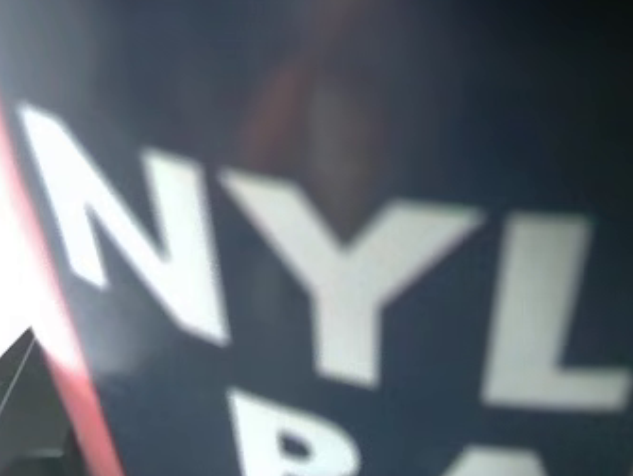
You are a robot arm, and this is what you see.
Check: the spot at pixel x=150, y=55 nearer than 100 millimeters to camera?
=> yes
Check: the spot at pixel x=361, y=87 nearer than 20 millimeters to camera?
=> no
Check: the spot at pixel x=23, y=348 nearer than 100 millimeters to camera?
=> yes
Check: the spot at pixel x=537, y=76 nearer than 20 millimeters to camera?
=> no
